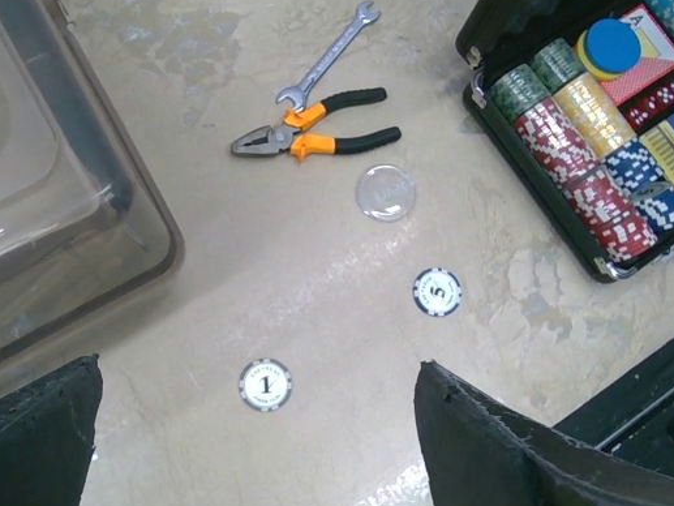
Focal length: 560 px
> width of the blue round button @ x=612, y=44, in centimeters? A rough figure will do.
5
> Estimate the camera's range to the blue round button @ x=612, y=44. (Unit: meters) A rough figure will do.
0.48
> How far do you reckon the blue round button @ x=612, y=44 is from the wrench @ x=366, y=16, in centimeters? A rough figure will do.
21
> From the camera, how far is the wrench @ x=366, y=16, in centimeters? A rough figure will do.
50
